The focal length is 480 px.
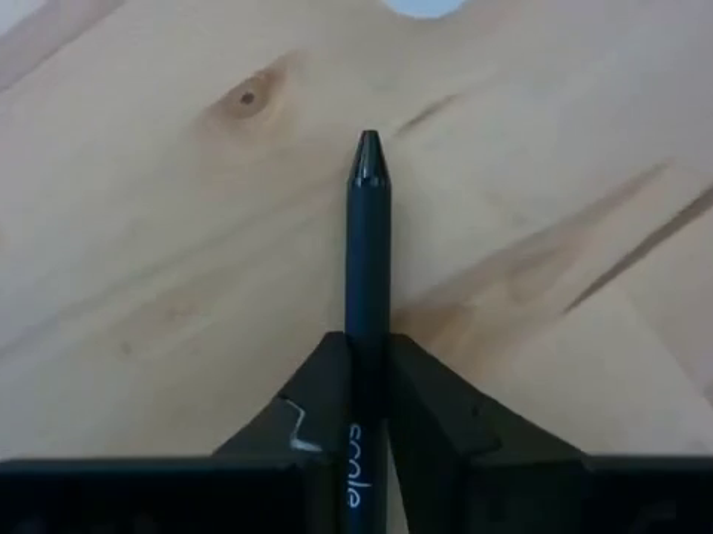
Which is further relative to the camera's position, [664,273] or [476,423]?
[664,273]

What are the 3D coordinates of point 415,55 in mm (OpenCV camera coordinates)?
(12, -43, 98)

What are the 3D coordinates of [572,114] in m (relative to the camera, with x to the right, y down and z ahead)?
(0.043, -0.030, 0.099)

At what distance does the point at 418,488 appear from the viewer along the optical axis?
8.1cm

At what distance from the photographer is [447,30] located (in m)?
0.098

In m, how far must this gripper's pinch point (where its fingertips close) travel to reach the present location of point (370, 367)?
0.015

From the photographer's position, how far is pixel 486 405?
73mm

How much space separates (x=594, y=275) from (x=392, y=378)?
0.152 feet

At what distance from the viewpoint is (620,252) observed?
0.328ft

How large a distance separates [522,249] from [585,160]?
2.2 cm

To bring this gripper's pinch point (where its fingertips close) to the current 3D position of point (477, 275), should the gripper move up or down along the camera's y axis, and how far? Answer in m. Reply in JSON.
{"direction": "up", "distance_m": 0.019}

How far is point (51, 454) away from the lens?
9.6cm

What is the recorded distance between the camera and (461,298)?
0.099 meters

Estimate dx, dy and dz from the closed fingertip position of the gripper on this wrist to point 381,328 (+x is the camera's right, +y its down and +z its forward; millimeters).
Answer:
(2, -8, -15)

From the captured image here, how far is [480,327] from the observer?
9.9 centimetres

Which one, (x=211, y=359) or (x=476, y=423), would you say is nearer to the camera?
(x=476, y=423)

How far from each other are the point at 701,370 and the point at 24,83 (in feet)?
0.495

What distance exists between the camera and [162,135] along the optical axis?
96 mm

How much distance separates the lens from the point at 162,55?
0.096 meters

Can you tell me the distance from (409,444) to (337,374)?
1.8cm

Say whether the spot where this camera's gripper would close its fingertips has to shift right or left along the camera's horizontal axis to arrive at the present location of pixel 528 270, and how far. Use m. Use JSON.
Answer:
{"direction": "right", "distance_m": 0.032}

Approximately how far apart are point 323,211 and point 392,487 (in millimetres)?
58

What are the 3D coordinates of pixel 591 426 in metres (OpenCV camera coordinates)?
(0.048, 0.033, 0.100)

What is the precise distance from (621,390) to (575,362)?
0.43 inches
